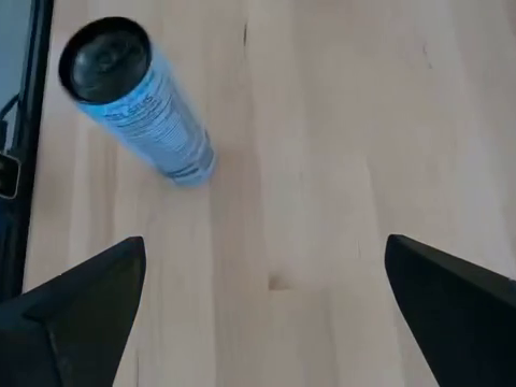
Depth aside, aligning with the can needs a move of 6.0 centimeters to the left and 3.6 centimeters up.
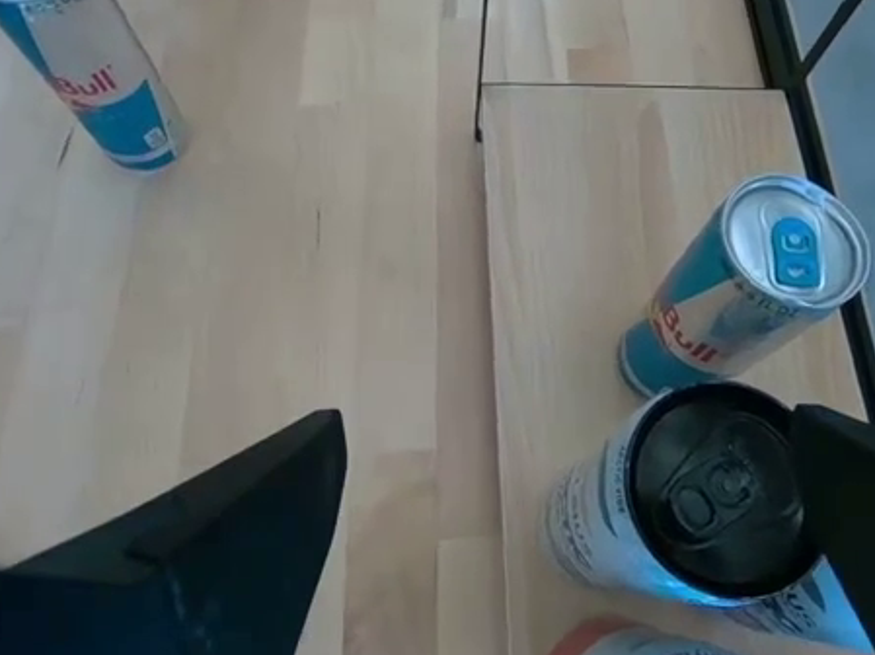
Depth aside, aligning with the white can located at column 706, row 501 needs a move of 4.1 centimeters to the right and 3.8 centimeters down.
